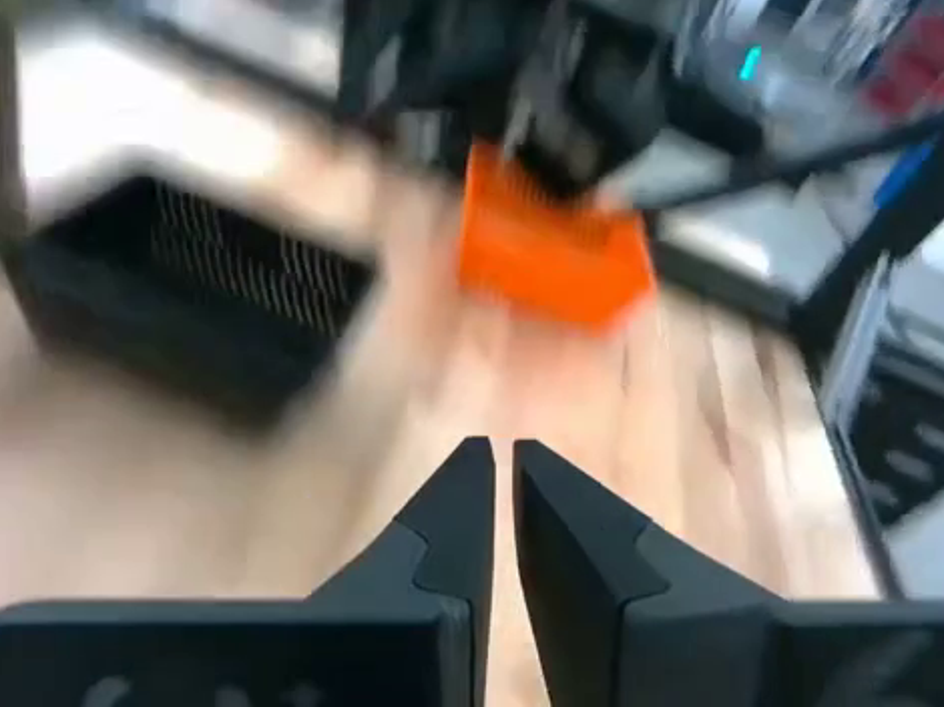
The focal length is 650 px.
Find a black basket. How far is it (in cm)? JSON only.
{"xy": [161, 282], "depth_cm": 38.4}
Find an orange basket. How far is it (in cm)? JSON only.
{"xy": [553, 256], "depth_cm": 46.4}
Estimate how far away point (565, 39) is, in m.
0.259
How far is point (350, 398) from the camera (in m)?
0.380
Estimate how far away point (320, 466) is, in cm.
34.3
